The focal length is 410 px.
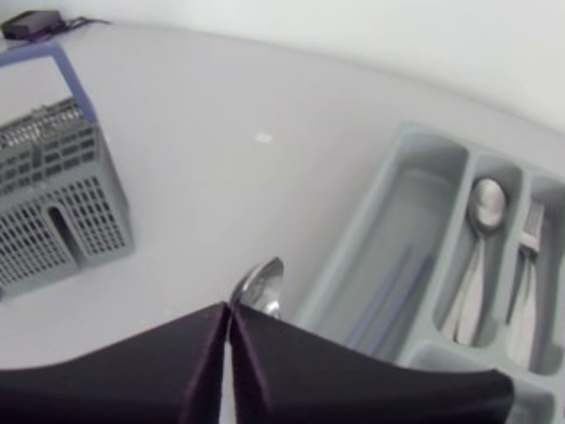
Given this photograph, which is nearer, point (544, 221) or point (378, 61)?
point (544, 221)

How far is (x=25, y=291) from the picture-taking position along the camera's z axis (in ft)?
1.133

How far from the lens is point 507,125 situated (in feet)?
1.756

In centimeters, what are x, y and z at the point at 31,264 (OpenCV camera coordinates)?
(-23.6, 5.1, 32.9)

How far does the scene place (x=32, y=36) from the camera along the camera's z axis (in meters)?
0.922

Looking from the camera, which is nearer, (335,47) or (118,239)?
(118,239)

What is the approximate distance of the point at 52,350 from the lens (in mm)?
309

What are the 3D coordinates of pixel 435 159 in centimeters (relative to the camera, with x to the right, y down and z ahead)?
(17.4, -5.8, 43.3)

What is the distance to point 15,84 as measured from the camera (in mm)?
728

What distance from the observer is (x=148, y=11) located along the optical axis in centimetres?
86.1

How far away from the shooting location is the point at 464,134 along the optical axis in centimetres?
51.9

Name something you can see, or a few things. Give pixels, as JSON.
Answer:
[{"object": "spoon", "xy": [262, 284]}]

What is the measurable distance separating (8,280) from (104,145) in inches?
6.57

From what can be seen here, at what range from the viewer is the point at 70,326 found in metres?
0.328

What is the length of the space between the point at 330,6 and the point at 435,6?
0.611 ft

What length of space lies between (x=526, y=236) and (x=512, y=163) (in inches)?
3.07

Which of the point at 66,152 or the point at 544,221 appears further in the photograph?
the point at 544,221

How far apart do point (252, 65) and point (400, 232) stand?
0.432 metres
